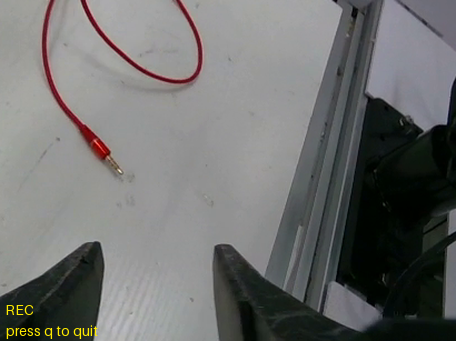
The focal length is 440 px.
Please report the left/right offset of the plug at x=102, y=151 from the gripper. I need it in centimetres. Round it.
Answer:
Left by 4 cm
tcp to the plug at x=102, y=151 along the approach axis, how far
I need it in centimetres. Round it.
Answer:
Approx. 11 cm
